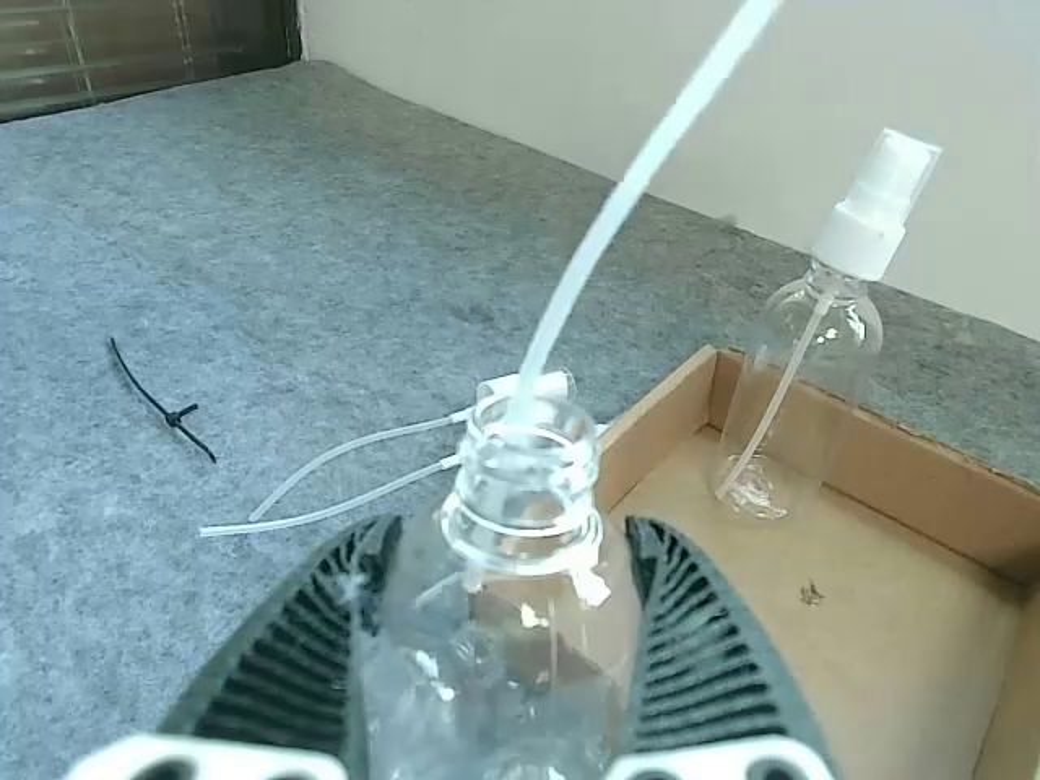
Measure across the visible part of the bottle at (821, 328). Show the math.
Actual size ≈ 14.6 cm
Endpoints: (747, 514), (899, 134)
Size in pixels = √((899 − 747)² + (514 − 134)²) = 409 px
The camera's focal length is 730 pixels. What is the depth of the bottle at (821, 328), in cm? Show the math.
Depth = focal length × actual size ÷ size in pixels = 730 × 14.6 ÷ 409 = 26.1 cm
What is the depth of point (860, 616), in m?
0.259
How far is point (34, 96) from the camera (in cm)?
57.6
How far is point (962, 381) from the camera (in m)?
0.375
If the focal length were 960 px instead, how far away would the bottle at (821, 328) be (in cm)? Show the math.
Depth = focal length × actual size ÷ size in pixels = 960 × 14.6 ÷ 409 = 34.3 cm
